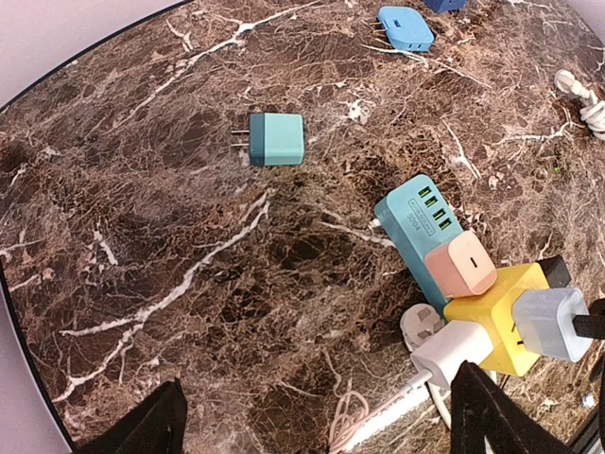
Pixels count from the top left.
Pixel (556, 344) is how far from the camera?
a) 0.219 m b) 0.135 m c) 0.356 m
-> b
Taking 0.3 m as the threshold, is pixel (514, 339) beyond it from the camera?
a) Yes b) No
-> b
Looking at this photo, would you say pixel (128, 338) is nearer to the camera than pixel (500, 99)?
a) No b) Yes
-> b
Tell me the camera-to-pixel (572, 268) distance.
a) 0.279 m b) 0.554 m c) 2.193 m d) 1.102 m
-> a
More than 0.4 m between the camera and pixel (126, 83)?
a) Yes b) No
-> b
